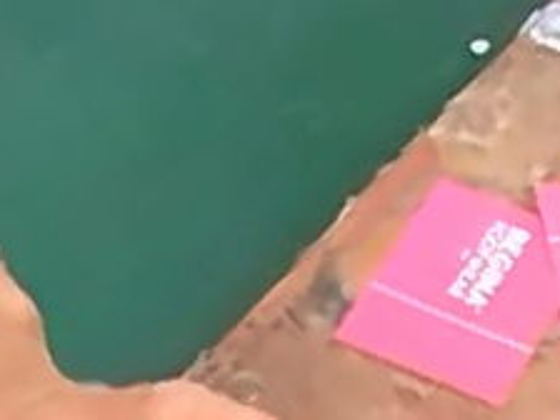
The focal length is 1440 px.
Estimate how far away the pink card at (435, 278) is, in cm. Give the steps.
Edge pixels: (514, 203), (412, 373)
Actual size ~ 6.2 cm
Size in pixels = sqrt((514 - 412)**2 + (373 - 203)**2) = 198 px
Distance from the camera = focal length * actual size / size in pixels = 1440 * 6.2 / 198 = 45.1 cm
